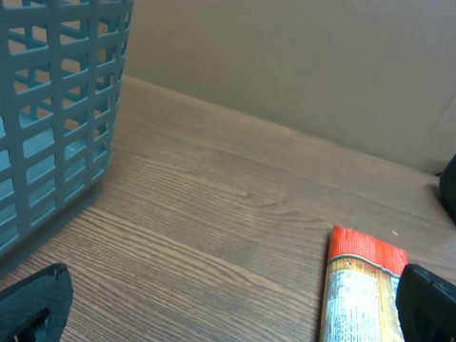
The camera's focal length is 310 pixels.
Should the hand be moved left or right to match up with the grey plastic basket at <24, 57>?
left
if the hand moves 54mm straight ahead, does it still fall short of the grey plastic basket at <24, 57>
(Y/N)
Y
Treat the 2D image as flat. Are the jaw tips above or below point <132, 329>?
above
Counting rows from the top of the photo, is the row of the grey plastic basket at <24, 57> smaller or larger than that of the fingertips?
smaller
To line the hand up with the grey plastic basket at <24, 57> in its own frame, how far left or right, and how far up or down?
left: 113mm; up: 55mm
